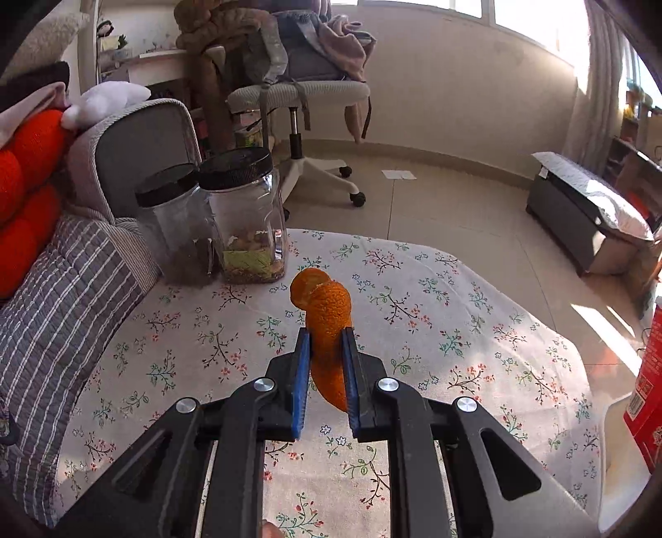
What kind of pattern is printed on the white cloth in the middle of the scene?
Floral
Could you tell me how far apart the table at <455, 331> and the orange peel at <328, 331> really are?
About 221mm.
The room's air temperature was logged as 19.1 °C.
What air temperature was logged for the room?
19.1 °C
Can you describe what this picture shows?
A black two-fingered gripper reaches toward a curved orange object on a flower-patterned cloth, with two dark-lidded jars, a chair piled with clothes and bags, and a curved wall behind.
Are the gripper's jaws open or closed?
The jaws are slightly open, with an orange object between them.
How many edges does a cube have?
12 edges
